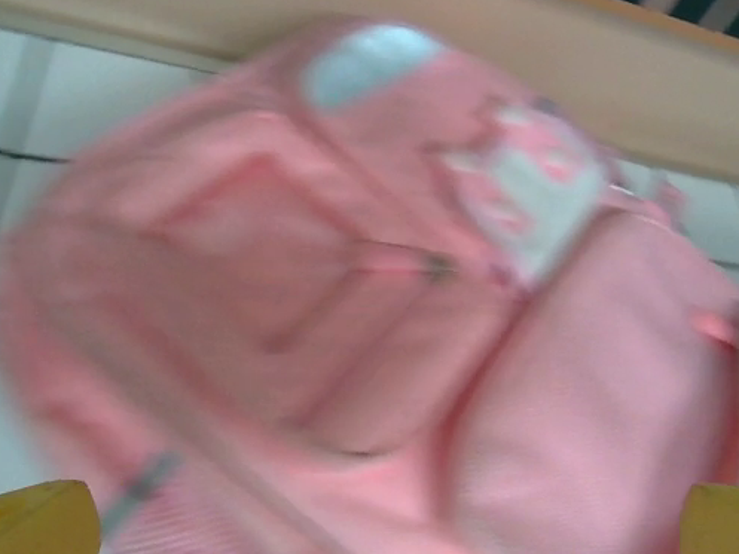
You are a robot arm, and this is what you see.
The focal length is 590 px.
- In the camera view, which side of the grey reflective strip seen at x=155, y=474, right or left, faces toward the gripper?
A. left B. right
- B
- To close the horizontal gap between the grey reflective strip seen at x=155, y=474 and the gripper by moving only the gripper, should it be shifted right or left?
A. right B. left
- B
